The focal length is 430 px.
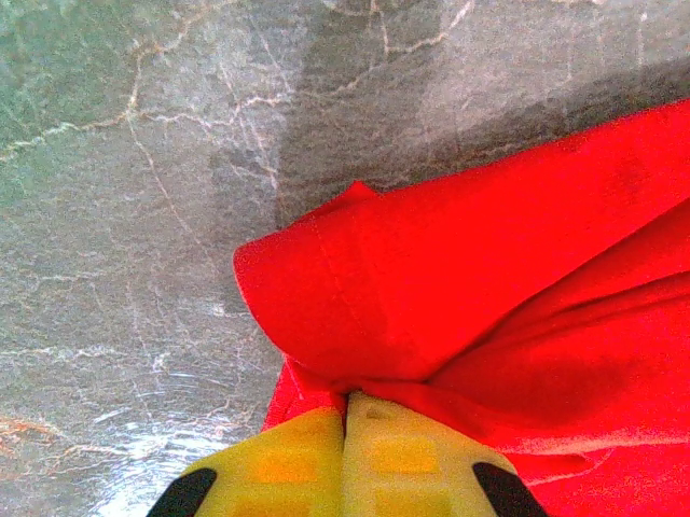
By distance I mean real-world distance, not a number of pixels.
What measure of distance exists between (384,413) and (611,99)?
0.214ft

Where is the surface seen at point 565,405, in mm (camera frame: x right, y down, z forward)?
(43, 28, 80)

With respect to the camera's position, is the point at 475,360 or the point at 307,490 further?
the point at 475,360

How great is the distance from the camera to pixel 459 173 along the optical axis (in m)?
0.071

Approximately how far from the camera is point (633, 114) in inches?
2.70

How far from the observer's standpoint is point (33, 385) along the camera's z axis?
0.096m

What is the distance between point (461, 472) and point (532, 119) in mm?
56

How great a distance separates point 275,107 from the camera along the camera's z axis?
0.227 ft

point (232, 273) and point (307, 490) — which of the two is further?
point (232, 273)

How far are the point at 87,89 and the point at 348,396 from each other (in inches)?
2.82

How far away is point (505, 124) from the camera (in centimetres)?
7.0

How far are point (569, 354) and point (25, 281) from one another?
0.107 metres

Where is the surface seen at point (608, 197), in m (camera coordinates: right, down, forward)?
(0.044, -0.010, 0.069)

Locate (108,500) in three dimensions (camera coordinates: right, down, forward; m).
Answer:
(-0.064, 0.066, 0.115)

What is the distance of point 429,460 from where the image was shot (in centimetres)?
6.3

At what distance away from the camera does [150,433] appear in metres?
0.104

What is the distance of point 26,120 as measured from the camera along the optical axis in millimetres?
70

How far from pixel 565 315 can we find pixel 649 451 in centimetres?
5.6

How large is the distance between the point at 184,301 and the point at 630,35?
9.0 cm

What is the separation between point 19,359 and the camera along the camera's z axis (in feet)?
0.305
